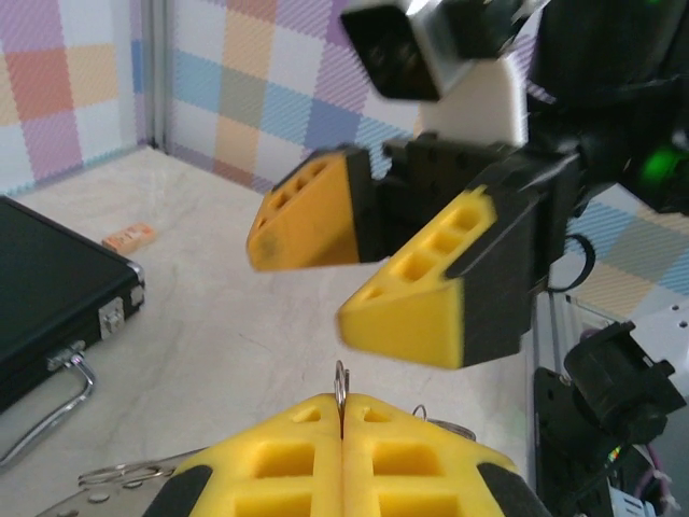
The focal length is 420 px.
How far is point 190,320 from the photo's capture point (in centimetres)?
47.4

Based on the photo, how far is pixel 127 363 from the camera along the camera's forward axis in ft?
1.349

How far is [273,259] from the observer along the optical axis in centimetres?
19.1

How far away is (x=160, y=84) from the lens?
0.759 metres

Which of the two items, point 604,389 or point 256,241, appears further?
point 604,389

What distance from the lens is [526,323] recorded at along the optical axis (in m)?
0.147

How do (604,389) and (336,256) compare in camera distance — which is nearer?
(336,256)

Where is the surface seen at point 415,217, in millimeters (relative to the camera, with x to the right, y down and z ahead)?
(37, -21, 205)

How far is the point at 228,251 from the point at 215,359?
0.616 feet

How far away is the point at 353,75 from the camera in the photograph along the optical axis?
2.178 feet

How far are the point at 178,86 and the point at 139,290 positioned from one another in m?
0.499

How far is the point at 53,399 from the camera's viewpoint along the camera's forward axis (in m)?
0.364

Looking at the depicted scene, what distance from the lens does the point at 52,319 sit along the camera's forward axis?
1.162ft

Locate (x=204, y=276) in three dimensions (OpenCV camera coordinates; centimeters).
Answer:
(-17.0, 2.1, 53.6)

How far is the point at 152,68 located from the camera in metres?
0.742

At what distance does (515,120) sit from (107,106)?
737 mm

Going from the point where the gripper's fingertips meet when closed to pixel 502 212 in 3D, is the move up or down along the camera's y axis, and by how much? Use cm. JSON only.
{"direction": "up", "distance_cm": 5.0}

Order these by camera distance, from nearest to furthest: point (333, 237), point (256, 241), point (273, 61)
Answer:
1. point (256, 241)
2. point (333, 237)
3. point (273, 61)

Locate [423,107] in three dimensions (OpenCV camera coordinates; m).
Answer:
(0.038, -0.068, 0.187)

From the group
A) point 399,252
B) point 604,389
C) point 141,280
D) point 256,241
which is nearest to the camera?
point 399,252

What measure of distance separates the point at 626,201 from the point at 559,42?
0.531 metres

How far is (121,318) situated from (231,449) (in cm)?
40.7

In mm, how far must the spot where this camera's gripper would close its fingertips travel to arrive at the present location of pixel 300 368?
376

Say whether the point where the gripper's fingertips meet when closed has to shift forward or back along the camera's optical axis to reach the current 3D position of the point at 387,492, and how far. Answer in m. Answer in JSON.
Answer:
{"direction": "back", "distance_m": 0.034}

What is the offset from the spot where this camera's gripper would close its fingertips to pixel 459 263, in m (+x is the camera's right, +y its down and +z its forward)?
(0.034, -0.034, 0.029)

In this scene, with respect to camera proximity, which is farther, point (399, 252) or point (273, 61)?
point (273, 61)
